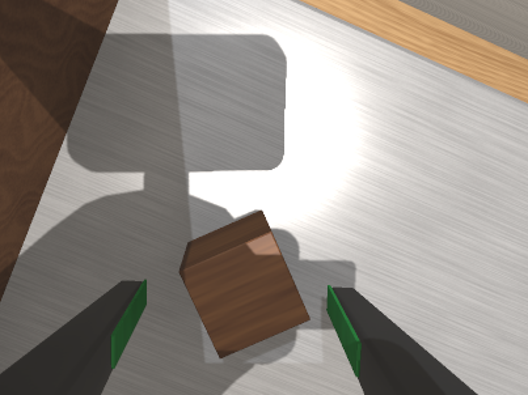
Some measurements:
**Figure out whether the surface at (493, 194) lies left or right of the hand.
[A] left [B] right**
B

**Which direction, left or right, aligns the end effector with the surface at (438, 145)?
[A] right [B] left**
A

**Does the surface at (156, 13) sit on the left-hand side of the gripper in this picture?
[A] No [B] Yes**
B

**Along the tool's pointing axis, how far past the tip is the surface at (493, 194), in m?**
0.016 m.

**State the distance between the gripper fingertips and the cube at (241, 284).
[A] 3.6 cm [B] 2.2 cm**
B

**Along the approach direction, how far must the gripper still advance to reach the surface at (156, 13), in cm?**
1.2 cm.

